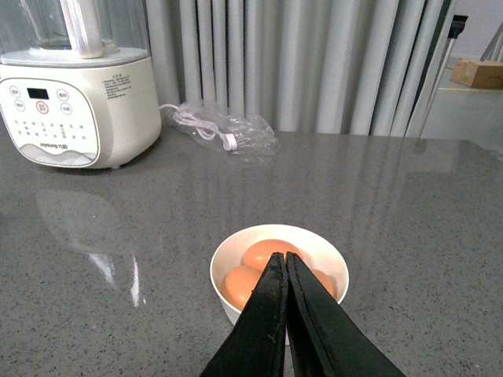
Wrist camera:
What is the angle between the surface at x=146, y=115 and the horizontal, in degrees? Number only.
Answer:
90
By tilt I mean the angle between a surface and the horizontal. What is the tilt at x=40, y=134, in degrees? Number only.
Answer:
89
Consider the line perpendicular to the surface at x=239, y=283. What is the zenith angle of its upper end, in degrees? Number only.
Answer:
22
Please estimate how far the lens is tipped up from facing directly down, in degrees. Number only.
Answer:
60
